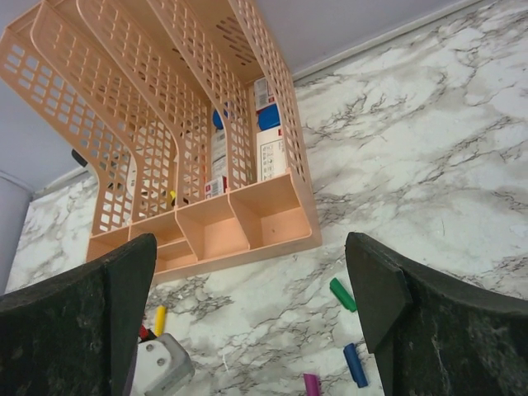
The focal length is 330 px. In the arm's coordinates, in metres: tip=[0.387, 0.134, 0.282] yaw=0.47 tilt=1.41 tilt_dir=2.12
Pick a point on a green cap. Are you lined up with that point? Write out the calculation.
Green cap: pixel (345, 299)
Spot straight below the gripper: (365, 320)
Gap right in the image ~ -0.016 m
Gap up in the image ~ 0.023 m
Image right, in the arm's axes = (cos(yaw), sin(yaw)) = (cos(0.47), sin(0.47)) = (0.892, 0.453)
Image up, in the arm's axes = (-sin(yaw), cos(yaw)) = (-0.453, 0.892)
Move = gap right * image right + gap up * image up = -0.016 * (0.892, 0.453) + 0.023 * (-0.453, 0.892) = (-0.025, 0.013) m
Goal = tip + move = (0.387, 0.134) + (-0.025, 0.013) = (0.362, 0.147) m
Length of the move = sqrt((-0.025)**2 + 0.013**2) = 0.028 m
Lined up (within 0.02 m)? 0.028 >= 0.02, so no
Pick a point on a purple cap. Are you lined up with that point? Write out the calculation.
Purple cap: pixel (310, 379)
Spot straight below the gripper: (365, 320)
Gap right in the image ~ -0.066 m
Gap up in the image ~ -0.056 m
Image right, in the arm's axes = (cos(yaw), sin(yaw)) = (cos(0.47), sin(0.47)) = (0.892, 0.453)
Image up, in the arm's axes = (-sin(yaw), cos(yaw)) = (-0.453, 0.892)
Move = gap right * image right + gap up * image up = -0.066 * (0.892, 0.453) + (-0.056) * (-0.453, 0.892) = (-0.034, -0.080) m
Goal = tip + move = (0.387, 0.134) + (-0.034, -0.080) = (0.353, 0.054) m
Length of the move = sqrt((-0.034)**2 + (-0.080)**2) = 0.087 m
Lined up (within 0.02 m)? 0.087 >= 0.02, so no
